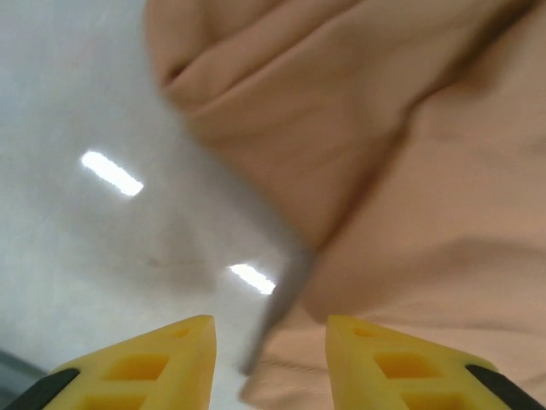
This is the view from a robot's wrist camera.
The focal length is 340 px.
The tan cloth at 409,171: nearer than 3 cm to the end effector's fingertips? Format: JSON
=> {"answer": false}
